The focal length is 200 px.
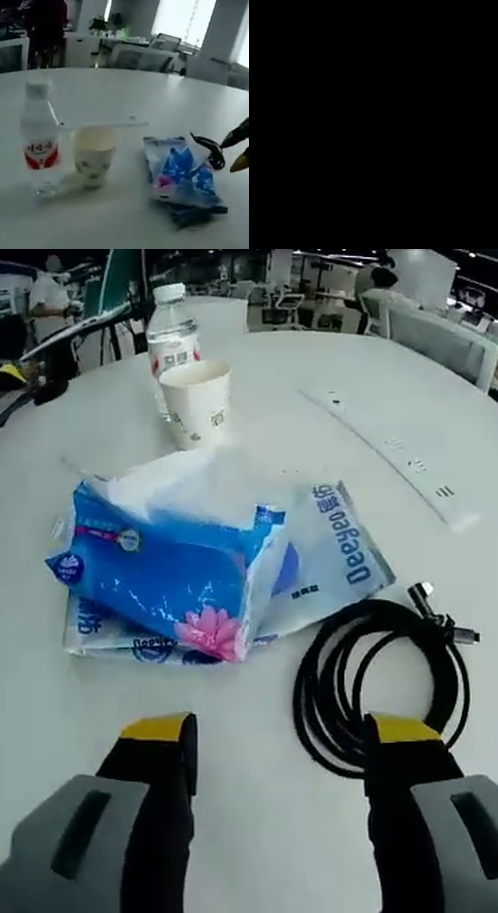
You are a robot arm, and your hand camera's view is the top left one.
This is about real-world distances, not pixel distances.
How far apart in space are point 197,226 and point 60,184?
24.2cm

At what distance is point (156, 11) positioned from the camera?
4.08 m

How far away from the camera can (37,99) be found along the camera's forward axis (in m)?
0.23

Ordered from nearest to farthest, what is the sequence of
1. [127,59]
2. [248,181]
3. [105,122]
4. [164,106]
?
1. [248,181]
2. [105,122]
3. [164,106]
4. [127,59]

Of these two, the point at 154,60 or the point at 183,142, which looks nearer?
the point at 183,142

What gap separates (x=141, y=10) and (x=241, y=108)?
15.345 ft

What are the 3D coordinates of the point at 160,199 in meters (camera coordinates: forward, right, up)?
(0.317, 0.058, -0.126)

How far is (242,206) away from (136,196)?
0.674ft

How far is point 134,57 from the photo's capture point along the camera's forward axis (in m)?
1.17

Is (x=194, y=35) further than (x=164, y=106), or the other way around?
(x=194, y=35)

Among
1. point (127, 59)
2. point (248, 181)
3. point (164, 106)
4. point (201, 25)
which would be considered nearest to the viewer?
point (248, 181)

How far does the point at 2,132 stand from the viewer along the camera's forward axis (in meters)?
0.45

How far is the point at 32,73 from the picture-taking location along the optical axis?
2.840 ft

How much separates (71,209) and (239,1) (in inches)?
132.77

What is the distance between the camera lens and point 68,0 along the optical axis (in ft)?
12.63

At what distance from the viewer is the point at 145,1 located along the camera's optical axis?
14.080 ft

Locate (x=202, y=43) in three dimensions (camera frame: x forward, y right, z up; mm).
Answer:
(3088, 1254, 1448)

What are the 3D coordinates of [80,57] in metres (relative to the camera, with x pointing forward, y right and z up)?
(3.147, -0.745, 1.107)

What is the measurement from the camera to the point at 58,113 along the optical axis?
537mm

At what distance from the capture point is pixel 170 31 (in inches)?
153.67

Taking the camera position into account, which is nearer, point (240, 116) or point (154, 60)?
point (240, 116)

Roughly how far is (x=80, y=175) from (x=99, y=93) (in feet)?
1.30

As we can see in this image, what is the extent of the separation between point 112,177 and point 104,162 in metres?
0.06
